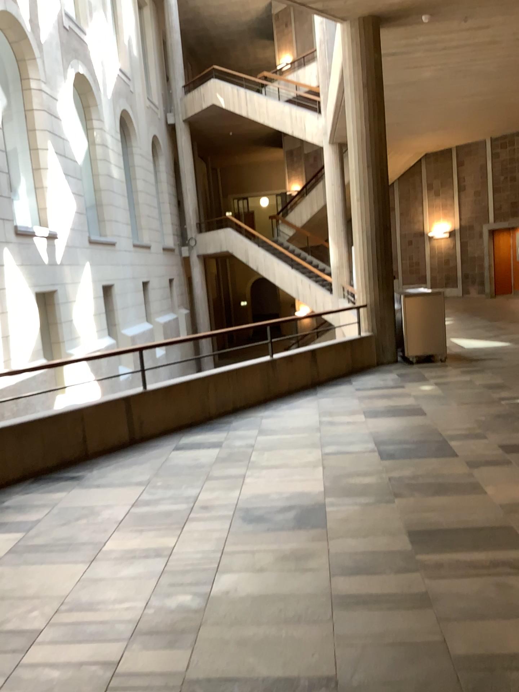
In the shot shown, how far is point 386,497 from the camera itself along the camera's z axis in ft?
12.5

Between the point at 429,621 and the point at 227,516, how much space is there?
1549 millimetres

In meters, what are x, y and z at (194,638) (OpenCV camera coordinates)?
(-0.28, 1.31, 2.54)

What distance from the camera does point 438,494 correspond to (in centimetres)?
381

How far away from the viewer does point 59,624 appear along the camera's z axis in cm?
273

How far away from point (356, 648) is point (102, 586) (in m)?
1.38

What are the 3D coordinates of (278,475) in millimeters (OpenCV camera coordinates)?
(152, 1040, 4387)

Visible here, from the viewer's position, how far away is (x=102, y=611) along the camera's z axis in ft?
9.19

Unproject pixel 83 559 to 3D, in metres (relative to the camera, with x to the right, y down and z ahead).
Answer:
(-1.01, 1.28, 3.34)

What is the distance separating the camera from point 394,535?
3.30 meters

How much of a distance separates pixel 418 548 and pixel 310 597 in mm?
721

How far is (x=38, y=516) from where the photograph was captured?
13.3ft

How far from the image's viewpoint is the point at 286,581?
2.92m

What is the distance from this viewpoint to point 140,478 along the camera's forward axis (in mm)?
4625

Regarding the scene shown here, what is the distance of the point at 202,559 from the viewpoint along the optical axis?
10.5 feet
